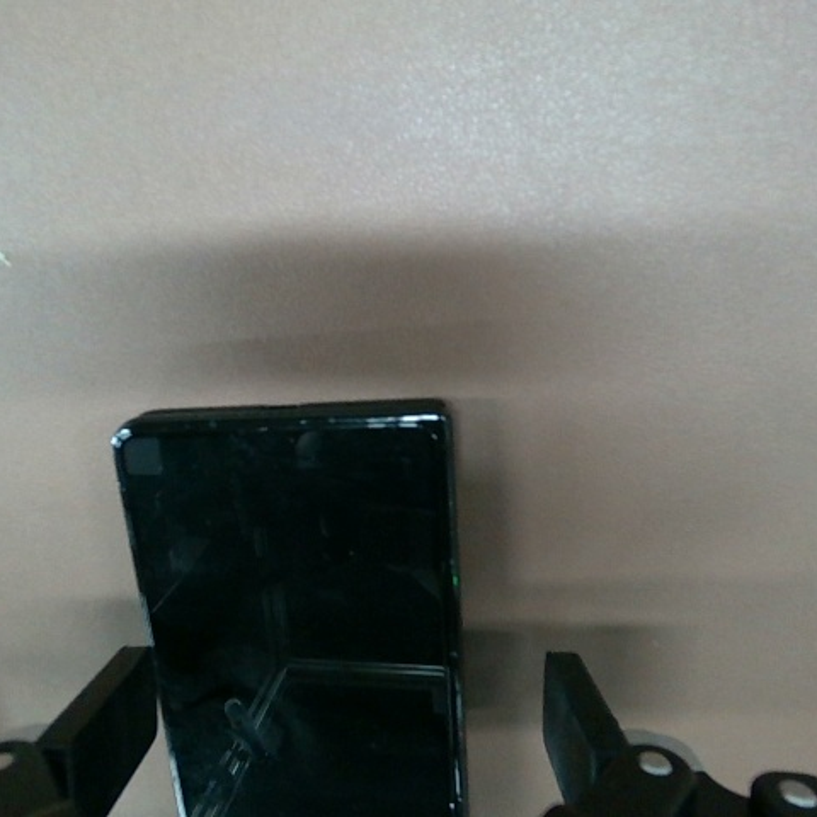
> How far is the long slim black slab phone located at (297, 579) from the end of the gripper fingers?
approximately 4.1cm
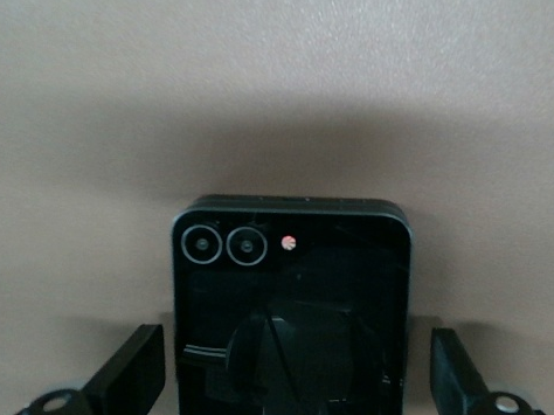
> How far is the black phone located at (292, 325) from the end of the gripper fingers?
approximately 3.4cm
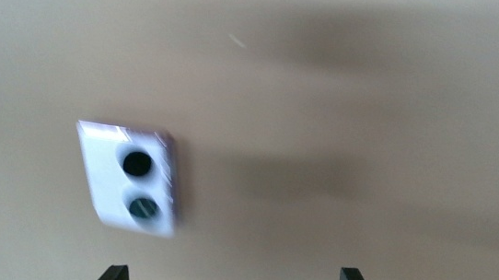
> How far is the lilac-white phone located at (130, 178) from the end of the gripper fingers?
approximately 15.3cm
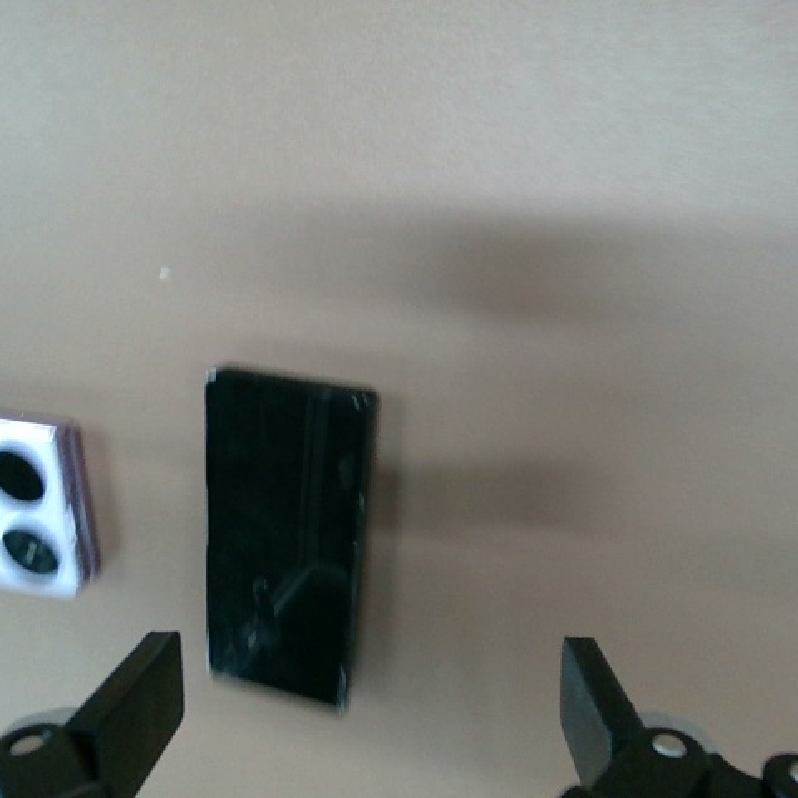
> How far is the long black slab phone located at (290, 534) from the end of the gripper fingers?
approximately 11.5cm
